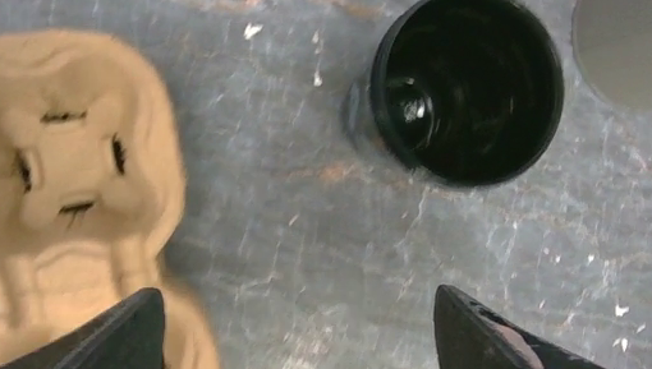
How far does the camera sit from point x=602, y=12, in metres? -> About 0.355 metres.
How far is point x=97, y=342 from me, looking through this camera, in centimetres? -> 9.9 centimetres, roughly.
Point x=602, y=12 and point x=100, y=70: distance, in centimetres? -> The distance is about 29.7 centimetres.
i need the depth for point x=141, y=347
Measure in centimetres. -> 12.2 centimetres.
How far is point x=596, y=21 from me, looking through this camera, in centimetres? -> 36.1 centimetres.
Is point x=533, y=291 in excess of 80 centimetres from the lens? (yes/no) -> No.
